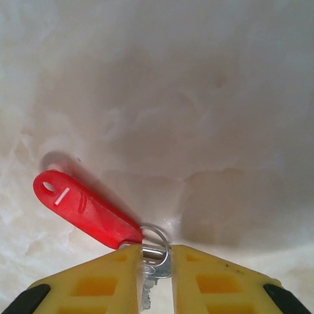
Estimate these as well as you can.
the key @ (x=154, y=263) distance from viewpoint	11 centimetres
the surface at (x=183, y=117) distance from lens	7 centimetres
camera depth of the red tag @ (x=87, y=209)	10 centimetres
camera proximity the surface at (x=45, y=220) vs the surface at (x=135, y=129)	the surface at (x=135, y=129)
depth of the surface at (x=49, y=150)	10 centimetres
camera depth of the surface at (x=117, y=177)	9 centimetres
